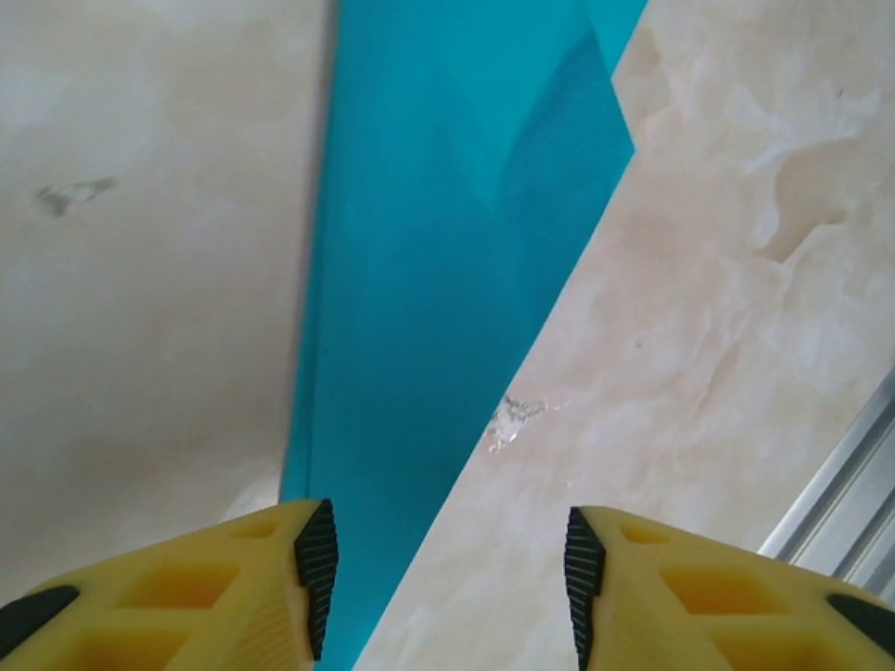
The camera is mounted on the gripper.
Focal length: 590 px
How far would my fingertips travel in a straight line to get to the teal paper at (478, 154)?
=> ~7.5 cm.
Left of the end effector or right of it, where's the small scuff at (60, 201)?
=> Left.
Along the line the hand is pointing, how far ahead of the fingertips does the small scuff at (60, 201) lie?
=> ~2.6 cm.
